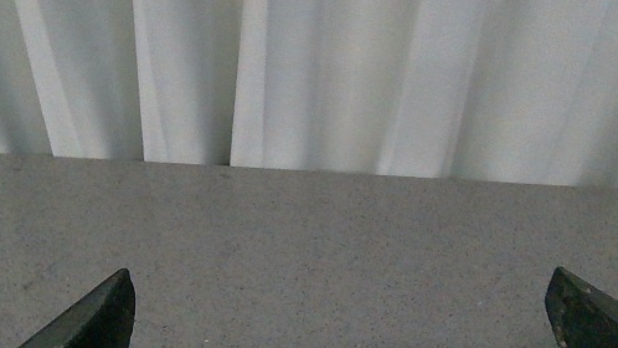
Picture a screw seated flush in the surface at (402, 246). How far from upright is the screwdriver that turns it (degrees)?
0
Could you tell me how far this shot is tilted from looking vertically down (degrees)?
60
